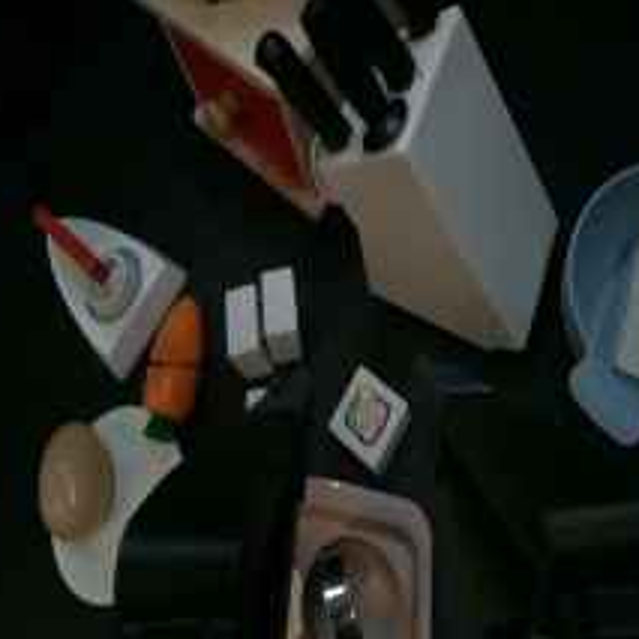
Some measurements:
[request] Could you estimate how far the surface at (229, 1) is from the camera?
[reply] The surface at (229, 1) appears at a camera distance of 31.5 cm.
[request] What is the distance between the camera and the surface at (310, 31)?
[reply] The surface at (310, 31) is at a depth of 20.2 cm.
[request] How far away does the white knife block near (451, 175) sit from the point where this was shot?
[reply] The white knife block near (451, 175) sits 24.1 cm from the camera.
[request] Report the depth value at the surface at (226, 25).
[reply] From where the picture was taken, the surface at (226, 25) is about 30.8 cm away.
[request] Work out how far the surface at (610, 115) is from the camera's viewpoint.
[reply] The distance between the camera and the surface at (610, 115) comes out to 34.8 cm.
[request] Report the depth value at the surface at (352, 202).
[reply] The range from the camera to the surface at (352, 202) is 27.5 cm.
